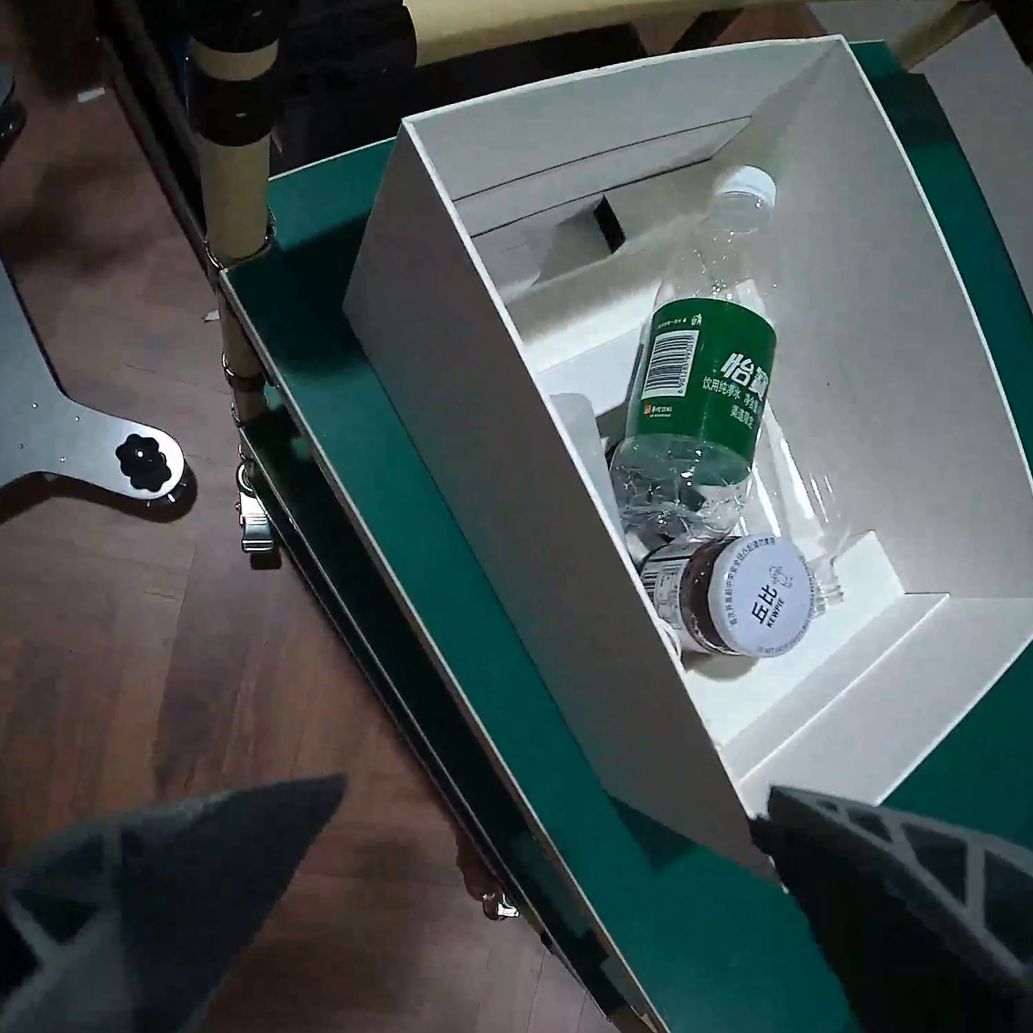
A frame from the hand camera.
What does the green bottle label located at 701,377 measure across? 6.0 centimetres
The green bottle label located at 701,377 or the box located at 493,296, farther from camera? the green bottle label
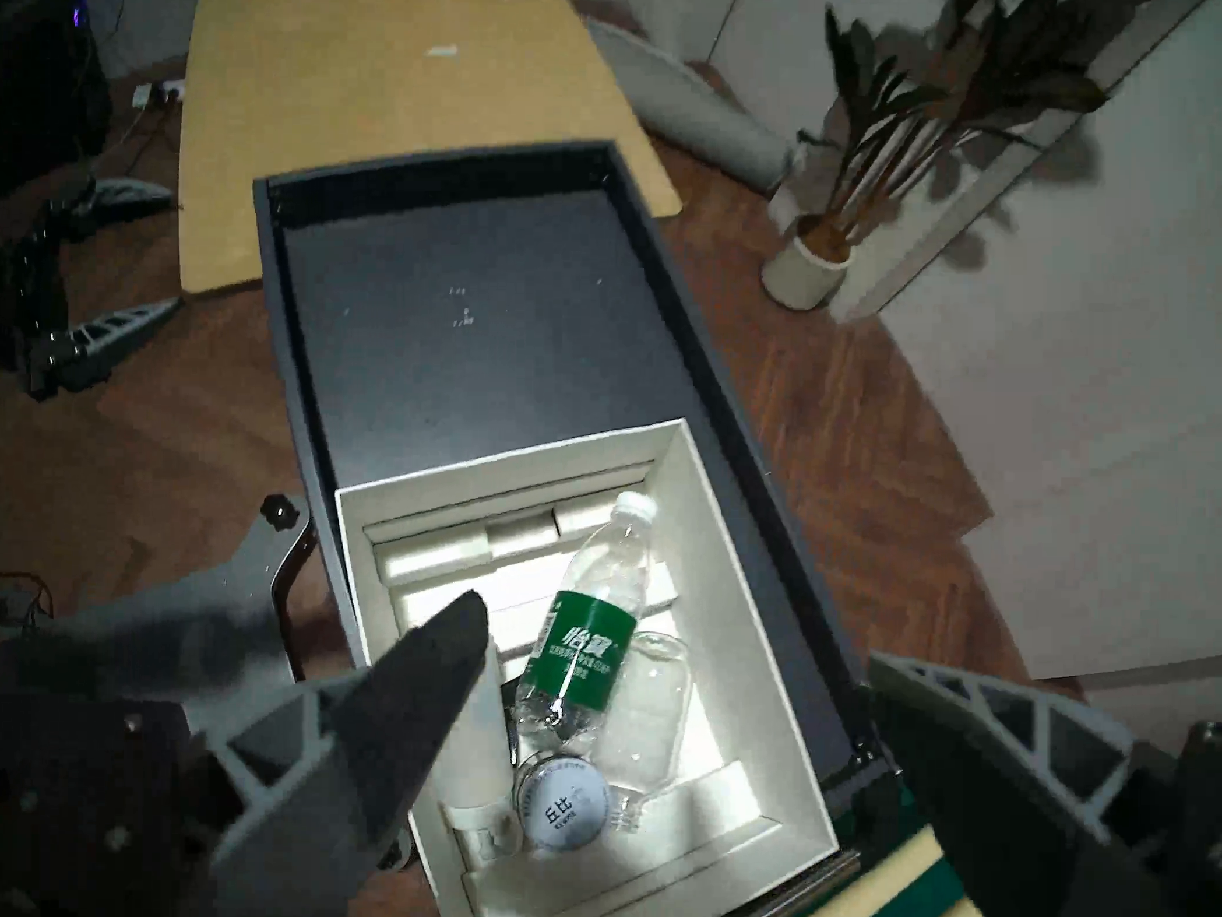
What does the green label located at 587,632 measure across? 5.6 centimetres
